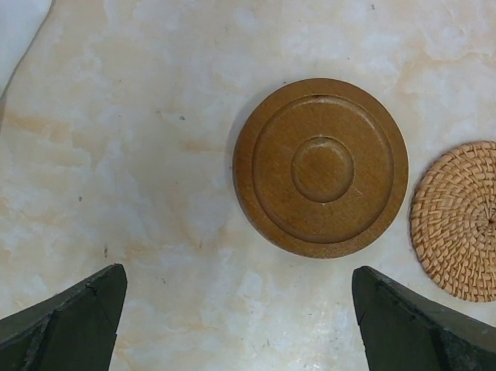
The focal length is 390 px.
How much is the distance from the dark wooden coaster seen at (x=322, y=168) to the woven coaster seen at (x=480, y=220)?
Answer:
11.4 cm.
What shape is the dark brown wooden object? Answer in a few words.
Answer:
Round, like a disc
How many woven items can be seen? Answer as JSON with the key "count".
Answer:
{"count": 1}
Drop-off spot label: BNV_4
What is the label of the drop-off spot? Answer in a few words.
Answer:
BNV_4
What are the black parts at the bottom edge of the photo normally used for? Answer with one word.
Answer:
Gripping
Is the dark wooden coaster seen at (x=322, y=168) more than 18 cm wide, edge to edge? Yes or no?
Answer:
No.
